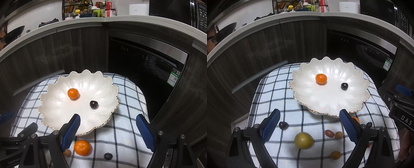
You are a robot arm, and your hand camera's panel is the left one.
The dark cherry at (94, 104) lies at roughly 28 cm from the camera.
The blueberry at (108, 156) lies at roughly 16 cm from the camera.
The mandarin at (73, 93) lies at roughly 31 cm from the camera.
